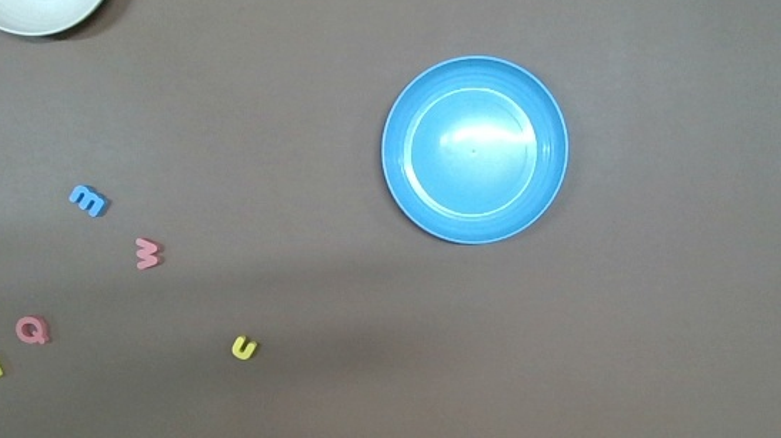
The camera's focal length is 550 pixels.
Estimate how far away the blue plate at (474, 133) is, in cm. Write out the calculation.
True size ~ 19.6 cm
Edge pixels: (475, 56), (475, 243)
Size in pixels = 243 - 56 = 187 px
Distance = focal length * true size / size in pixels = 550 * 19.6 / 187 = 57.6 cm
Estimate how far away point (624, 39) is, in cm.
58.5
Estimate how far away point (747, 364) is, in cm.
63.1
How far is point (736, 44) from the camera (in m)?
0.58
